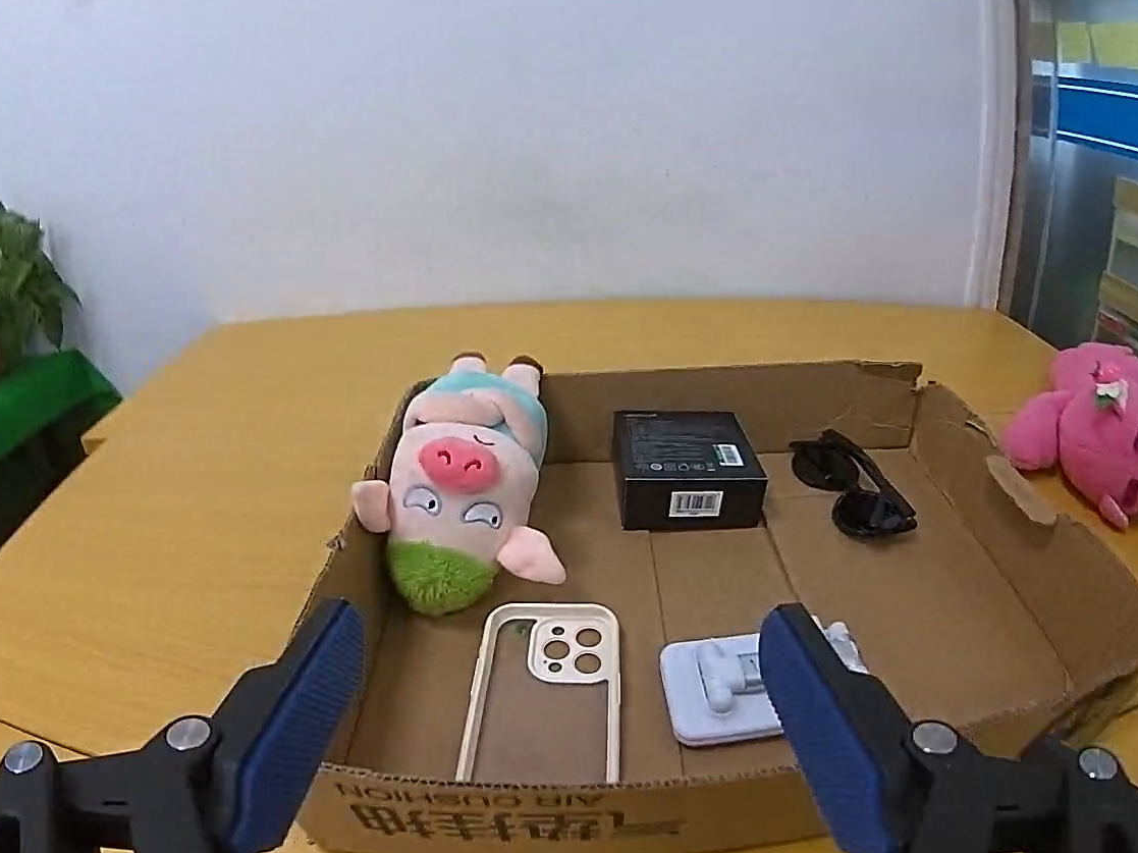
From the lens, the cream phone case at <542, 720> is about 29.9 centimeters away.
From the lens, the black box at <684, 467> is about 42.4 centimeters away.
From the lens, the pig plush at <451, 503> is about 34.5 centimeters away.
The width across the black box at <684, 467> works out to 10.4 centimeters.
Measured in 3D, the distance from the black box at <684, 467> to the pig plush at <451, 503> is 16.6 centimeters.
